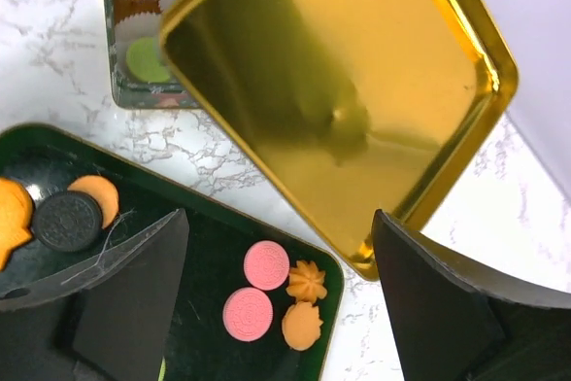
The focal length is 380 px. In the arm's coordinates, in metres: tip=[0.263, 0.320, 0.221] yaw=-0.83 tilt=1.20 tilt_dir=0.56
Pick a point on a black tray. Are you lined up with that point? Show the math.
Black tray: pixel (218, 246)
Going straight down, the gripper lands at: (180, 257)
Error right in the image ≈ 0.032 m
Error up in the image ≈ 0.010 m
Image right, in the arm's axes = (cos(yaw), sin(yaw)) = (cos(-0.83), sin(-0.83)) = (0.675, -0.738)
Image up, in the arm's axes = (-sin(yaw), cos(yaw)) = (0.738, 0.675)
Move = error right × image right + error up × image up = 0.032 × (0.675, -0.738) + 0.010 × (0.738, 0.675) = (0.029, -0.017) m
Target = tip + move = (0.263, 0.320) + (0.029, -0.017) = (0.292, 0.303) m
Distance to move = √(0.029² + (-0.017)²) = 0.034 m
Lined up (within 0.02 m)? 0.034 ≥ 0.02, so no
